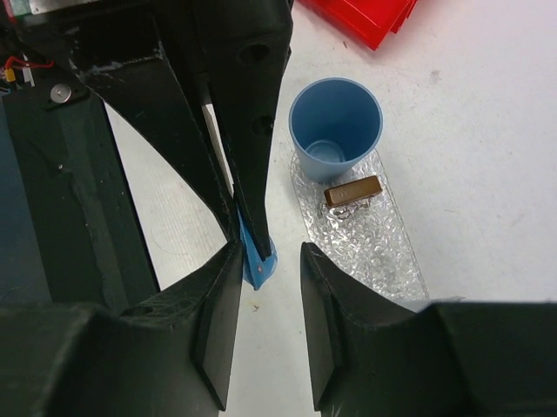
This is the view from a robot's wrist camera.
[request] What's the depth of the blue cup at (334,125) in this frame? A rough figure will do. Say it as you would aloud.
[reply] sixteen inches
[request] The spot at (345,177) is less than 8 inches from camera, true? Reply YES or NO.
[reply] NO
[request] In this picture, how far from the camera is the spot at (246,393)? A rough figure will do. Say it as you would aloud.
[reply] sixteen inches
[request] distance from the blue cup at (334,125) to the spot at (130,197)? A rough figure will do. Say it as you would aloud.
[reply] eleven inches
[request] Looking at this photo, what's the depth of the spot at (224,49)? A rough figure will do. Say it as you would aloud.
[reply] three inches
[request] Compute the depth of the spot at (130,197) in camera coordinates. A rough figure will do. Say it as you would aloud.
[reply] eighteen inches
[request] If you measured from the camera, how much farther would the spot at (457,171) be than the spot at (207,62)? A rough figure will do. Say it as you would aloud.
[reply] fourteen inches
